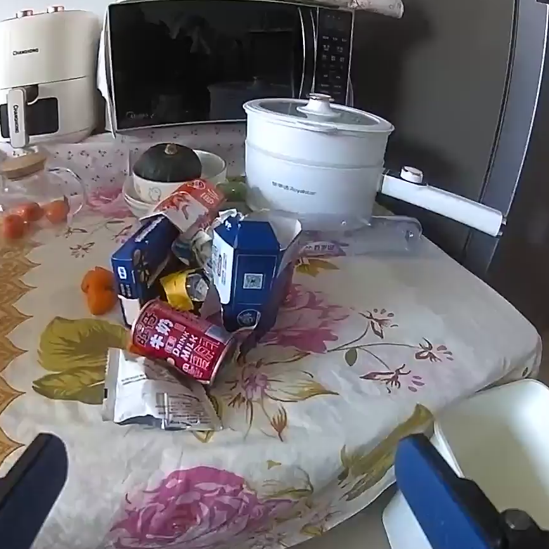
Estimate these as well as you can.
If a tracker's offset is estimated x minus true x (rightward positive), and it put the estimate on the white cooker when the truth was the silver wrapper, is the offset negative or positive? positive
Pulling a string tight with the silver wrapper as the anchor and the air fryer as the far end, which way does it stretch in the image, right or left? left
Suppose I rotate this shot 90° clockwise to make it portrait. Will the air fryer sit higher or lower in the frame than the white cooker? higher
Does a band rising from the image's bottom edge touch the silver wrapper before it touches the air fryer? yes
